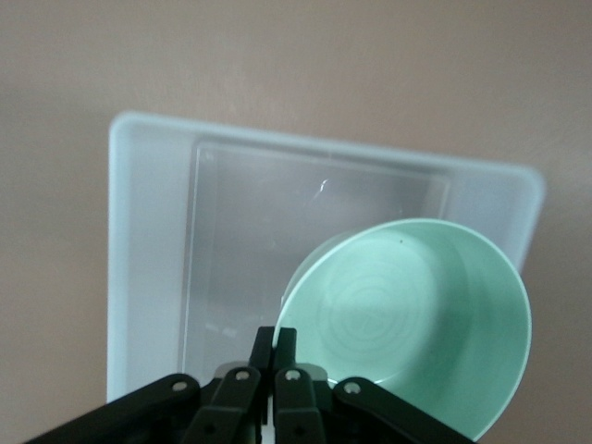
(1) Let me know whether the point at (400,44) is farther from the camera than 0.6 m.
Solution: No
(2) Looking at this photo, what's the depth of the point at (348,363), in meters?
Solution: Approximately 0.202 m.
(3) Which one is deeper in the image, the point at (227,424) or the point at (385,289)?
Solution: It would be the point at (385,289).
(4) The point at (66,196) — depth, in meters?
Solution: Depth: 0.317 m.
(5) What distance separates the point at (348,363) from the point at (66,196), in meters?
Solution: Estimated: 0.281 m.
(6) The point at (89,89) — depth, in meters?
Solution: I'd estimate 0.294 m.
